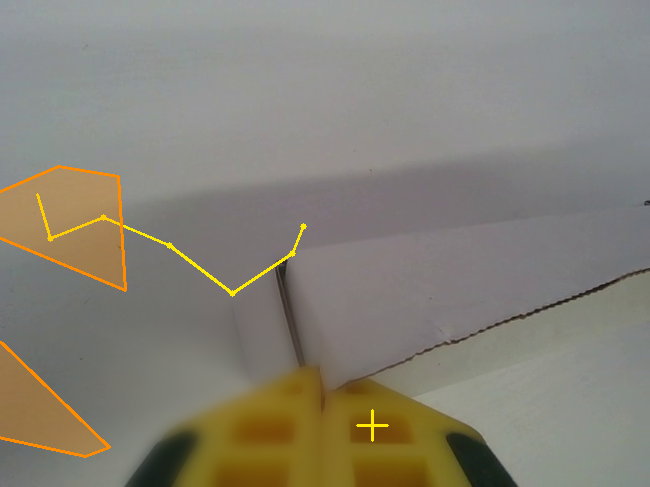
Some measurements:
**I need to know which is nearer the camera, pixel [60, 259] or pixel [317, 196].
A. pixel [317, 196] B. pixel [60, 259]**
B

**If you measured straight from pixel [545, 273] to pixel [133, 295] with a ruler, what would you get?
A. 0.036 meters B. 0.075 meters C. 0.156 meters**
C

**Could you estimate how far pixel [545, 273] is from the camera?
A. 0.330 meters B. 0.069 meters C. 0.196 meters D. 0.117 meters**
D

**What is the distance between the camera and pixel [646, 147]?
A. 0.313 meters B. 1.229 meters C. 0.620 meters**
A

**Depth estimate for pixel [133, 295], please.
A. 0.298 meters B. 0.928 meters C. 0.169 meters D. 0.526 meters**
C

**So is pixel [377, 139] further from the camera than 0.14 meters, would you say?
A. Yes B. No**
A

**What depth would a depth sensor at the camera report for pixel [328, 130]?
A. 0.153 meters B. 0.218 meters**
B

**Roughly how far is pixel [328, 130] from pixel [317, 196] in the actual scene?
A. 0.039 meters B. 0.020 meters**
A

